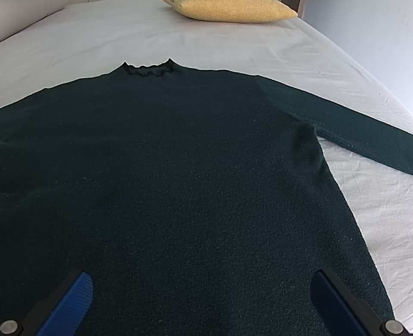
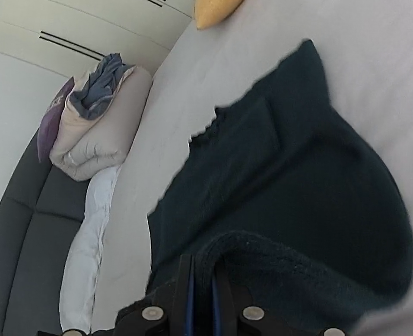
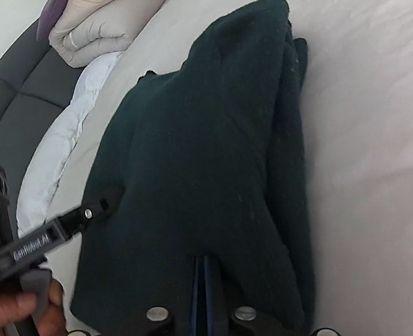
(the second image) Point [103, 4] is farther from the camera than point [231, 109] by 162.6 cm.
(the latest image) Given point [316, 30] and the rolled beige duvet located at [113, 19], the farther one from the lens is the rolled beige duvet located at [113, 19].
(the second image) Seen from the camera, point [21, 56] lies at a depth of 232.9 cm.
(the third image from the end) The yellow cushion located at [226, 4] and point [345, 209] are 78.2 cm apart.
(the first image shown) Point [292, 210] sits 28.1 cm from the camera.
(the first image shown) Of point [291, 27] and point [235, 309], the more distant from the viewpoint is point [291, 27].
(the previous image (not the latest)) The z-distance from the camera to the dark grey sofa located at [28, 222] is 146.2 cm.
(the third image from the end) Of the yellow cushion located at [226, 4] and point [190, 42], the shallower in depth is point [190, 42].
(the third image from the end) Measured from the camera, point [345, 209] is 28.7 cm away.
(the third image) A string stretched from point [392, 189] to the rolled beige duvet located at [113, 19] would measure 141.6 cm.
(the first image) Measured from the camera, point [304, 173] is 32.2 cm away.
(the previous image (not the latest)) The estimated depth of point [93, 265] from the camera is 113.2 cm.
